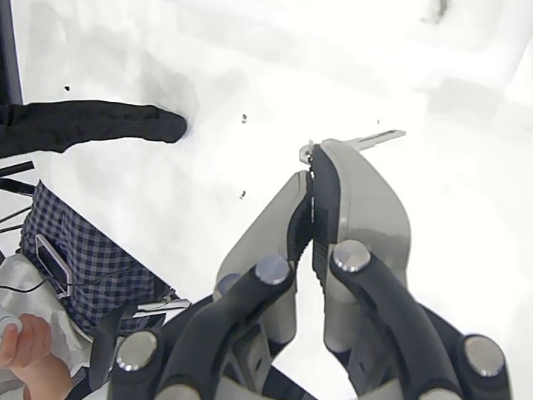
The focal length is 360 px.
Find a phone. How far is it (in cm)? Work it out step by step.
Position in the image: (47, 256)
Edges: (38, 234), (69, 294)
Apparent size = √((69 - 38)² + (294 - 234)²) = 68 px
Real size ≈ 15.3 cm
Distance = focal length · real size / apparent size = 360 · 15.3 / 68 = 81.0 cm
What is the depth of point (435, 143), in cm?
25.3
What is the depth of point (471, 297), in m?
0.274
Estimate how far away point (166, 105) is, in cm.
38.8
